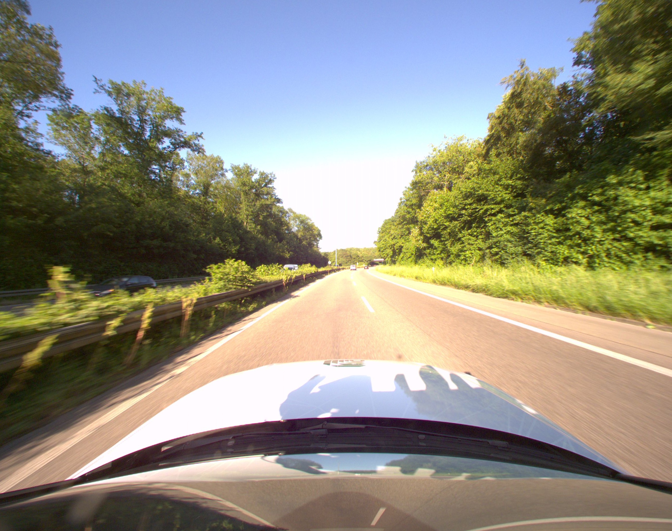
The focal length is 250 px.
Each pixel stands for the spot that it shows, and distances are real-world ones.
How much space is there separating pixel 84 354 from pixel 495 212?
2262 centimetres

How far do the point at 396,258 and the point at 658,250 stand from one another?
164 ft

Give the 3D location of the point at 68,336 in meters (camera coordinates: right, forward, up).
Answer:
(-3.48, 3.22, -0.92)

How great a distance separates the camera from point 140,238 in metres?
25.7

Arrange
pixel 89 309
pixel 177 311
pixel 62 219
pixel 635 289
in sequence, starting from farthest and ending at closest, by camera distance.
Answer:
pixel 62 219 → pixel 635 289 → pixel 177 311 → pixel 89 309

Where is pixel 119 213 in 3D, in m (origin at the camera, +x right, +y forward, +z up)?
(-22.62, 25.68, 5.12)

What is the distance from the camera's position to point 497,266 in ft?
60.7

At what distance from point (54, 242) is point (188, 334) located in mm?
22426

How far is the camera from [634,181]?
973 centimetres

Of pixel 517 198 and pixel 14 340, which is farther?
pixel 517 198

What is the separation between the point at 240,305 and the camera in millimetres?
8726

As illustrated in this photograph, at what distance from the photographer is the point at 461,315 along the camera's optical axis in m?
7.79

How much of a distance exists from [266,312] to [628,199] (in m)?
14.2

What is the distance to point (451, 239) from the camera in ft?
81.8

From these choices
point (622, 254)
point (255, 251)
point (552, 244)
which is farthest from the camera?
point (255, 251)

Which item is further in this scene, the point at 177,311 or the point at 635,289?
the point at 635,289

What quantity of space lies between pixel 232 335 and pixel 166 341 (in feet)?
4.45

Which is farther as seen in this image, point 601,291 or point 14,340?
point 601,291

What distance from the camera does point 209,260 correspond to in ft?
128

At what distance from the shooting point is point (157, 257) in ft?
93.7

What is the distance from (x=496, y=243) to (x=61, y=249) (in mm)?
32400

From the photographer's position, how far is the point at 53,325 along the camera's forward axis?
3.13 metres

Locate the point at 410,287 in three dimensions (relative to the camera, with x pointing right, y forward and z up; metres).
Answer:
(4.93, 17.88, -1.66)
